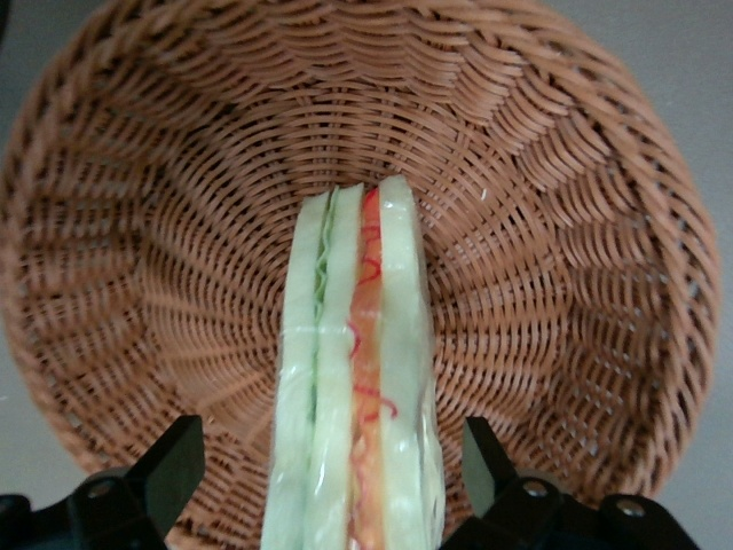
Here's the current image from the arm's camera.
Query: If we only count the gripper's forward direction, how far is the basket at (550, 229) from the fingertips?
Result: 1.5 inches
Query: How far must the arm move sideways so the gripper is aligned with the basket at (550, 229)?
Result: Right 3.5 inches
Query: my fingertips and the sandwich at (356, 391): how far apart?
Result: 1.1 inches
